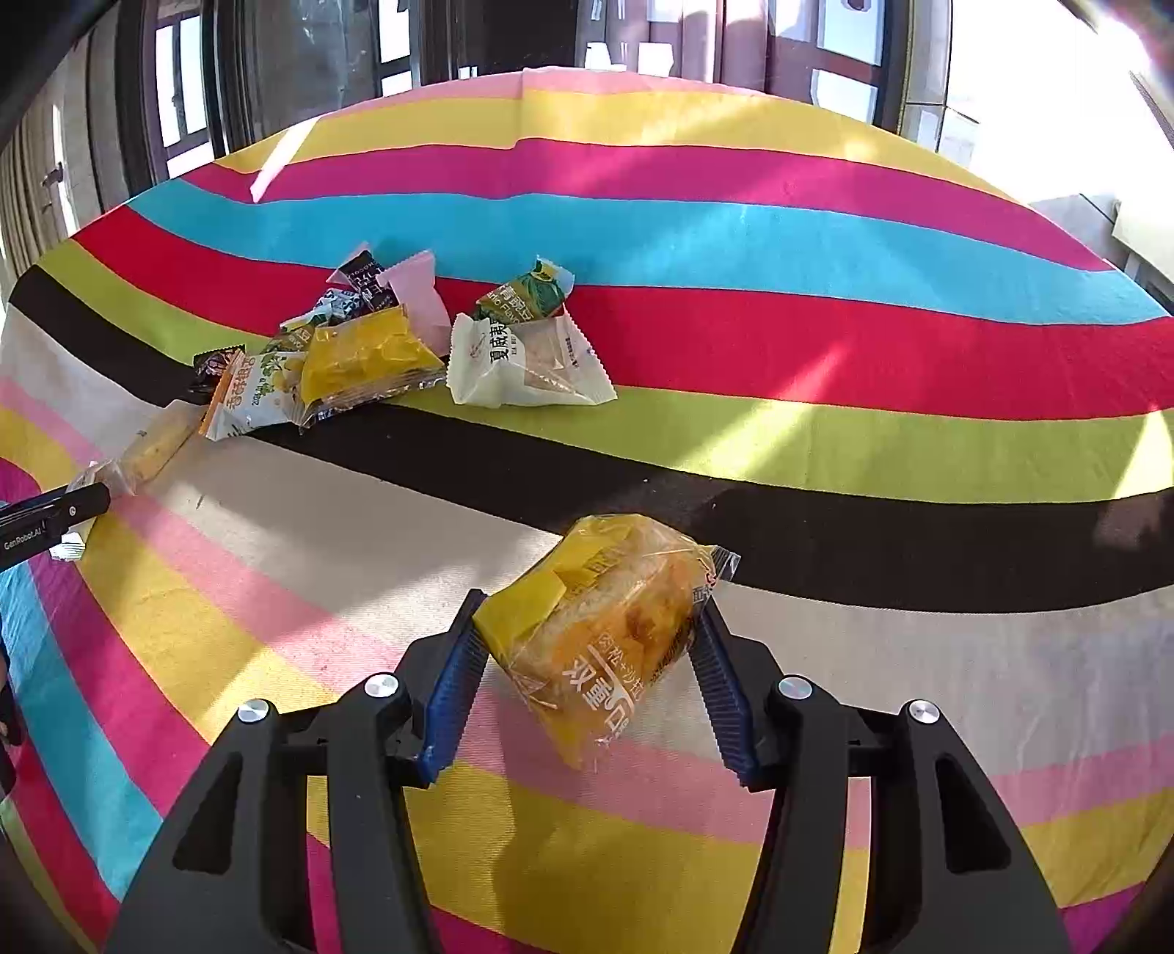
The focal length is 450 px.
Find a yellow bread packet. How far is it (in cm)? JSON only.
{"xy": [602, 624], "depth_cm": 9.1}
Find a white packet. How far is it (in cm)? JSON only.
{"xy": [522, 360], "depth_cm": 18.5}
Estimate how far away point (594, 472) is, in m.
0.179
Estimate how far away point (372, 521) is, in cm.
16.0
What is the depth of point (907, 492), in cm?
14.8
